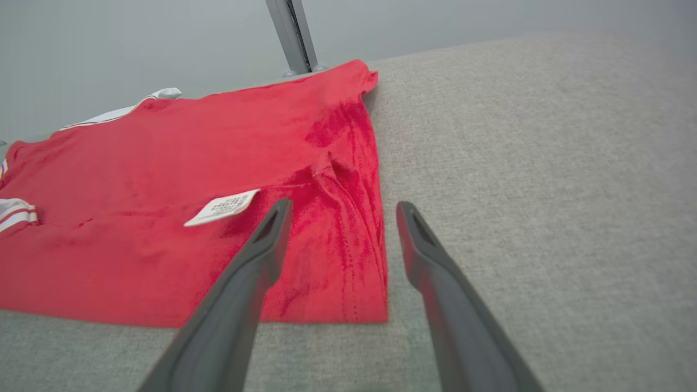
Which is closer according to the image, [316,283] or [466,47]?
[316,283]

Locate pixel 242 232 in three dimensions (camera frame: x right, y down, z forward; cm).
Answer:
(-6.2, 2.3, 15.7)

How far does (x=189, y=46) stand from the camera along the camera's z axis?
1.755 ft

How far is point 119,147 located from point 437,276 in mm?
314

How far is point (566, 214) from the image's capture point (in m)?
0.131

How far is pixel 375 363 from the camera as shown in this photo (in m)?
0.107

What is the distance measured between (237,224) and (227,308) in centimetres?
10.6

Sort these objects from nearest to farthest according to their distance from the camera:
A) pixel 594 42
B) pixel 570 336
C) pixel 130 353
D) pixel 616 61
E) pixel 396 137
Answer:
pixel 570 336 → pixel 130 353 → pixel 396 137 → pixel 616 61 → pixel 594 42

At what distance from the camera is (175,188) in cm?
19.8

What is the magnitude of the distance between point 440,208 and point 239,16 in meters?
0.550

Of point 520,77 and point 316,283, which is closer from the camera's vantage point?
point 316,283

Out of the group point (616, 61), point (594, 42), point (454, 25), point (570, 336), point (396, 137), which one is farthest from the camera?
point (454, 25)

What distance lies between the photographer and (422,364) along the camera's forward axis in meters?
0.104

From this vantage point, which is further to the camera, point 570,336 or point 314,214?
point 314,214

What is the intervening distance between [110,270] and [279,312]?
0.389 feet

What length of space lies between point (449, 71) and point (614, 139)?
0.447ft

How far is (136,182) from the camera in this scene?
21.1cm

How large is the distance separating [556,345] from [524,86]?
187mm

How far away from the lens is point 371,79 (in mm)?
228

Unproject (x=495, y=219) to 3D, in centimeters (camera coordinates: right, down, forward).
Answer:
(7.7, 1.4, 13.5)

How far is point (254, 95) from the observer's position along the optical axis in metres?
0.273

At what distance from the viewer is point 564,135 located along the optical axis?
0.164 meters

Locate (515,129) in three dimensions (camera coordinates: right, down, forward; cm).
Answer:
(11.3, -4.2, 17.5)
